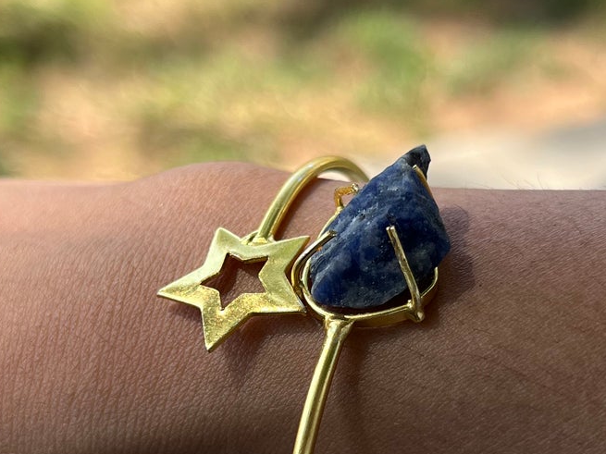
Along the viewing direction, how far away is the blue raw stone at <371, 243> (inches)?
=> 9.4
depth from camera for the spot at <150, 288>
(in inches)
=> 10.3
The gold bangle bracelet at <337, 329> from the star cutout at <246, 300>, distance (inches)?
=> 0.6
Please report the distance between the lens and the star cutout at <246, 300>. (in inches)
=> 9.9
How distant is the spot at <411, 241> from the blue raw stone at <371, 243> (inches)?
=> 0.2
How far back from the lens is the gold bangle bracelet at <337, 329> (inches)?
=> 9.5
